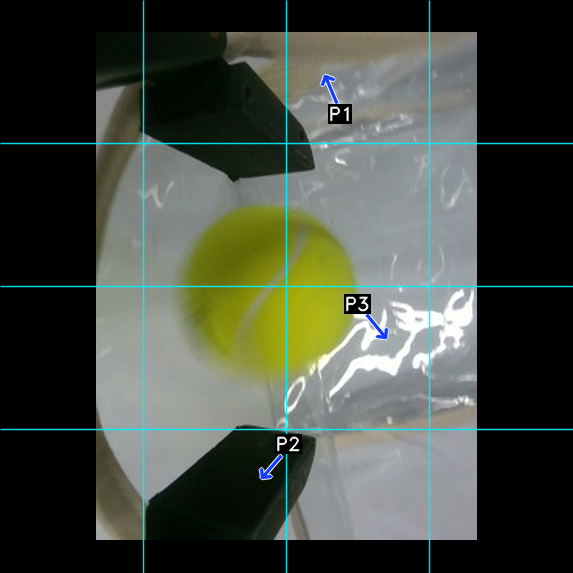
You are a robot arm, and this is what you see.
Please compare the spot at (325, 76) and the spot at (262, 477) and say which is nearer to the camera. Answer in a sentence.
The spot at (262, 477) sits closer.
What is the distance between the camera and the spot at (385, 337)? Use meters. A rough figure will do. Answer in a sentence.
It's roughly 0.27 m from the lens.
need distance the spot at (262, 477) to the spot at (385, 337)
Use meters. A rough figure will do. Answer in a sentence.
It's about 0.21 m.
